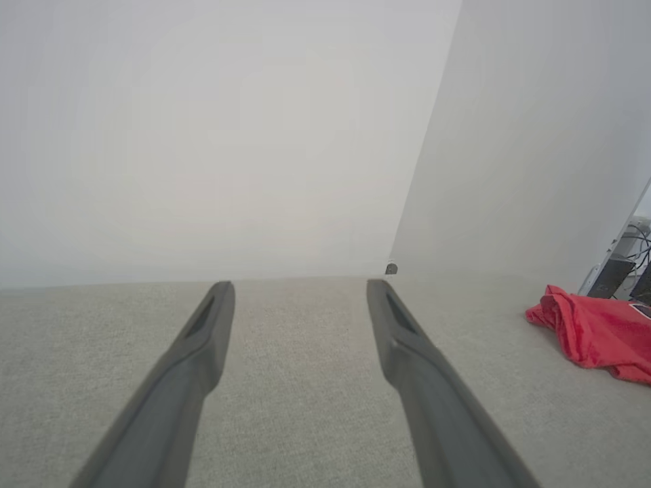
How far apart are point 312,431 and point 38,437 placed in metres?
0.175

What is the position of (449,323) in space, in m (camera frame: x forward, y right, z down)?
(0.393, 0.142, 0.091)

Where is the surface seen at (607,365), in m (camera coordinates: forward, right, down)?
(0.365, 0.303, 0.131)

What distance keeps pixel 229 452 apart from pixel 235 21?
52.0 centimetres

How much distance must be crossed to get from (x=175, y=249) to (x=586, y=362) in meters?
0.586

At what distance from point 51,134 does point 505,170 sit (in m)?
0.908

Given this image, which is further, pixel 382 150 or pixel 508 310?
pixel 382 150

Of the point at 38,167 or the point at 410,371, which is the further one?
the point at 38,167

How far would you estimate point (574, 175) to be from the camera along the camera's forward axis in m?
0.927

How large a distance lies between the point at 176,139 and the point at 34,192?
0.217 metres

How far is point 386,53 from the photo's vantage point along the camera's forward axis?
572mm

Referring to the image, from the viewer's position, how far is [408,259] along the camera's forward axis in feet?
2.644

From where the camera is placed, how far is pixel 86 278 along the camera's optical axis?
0.523 meters

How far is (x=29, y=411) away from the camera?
207 mm

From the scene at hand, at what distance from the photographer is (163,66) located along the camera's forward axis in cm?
44.0

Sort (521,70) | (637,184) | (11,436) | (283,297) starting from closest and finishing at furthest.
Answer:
(11,436) < (283,297) < (521,70) < (637,184)

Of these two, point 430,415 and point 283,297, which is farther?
point 283,297

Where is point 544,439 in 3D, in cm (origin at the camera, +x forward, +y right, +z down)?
(26.8, 17.2, 15.4)

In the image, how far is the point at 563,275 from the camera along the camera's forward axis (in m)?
1.080

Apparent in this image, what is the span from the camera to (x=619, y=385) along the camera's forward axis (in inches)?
13.61

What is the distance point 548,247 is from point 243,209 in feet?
2.984

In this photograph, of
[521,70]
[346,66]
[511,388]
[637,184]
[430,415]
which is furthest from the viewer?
[637,184]

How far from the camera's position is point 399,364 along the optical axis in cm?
7.5
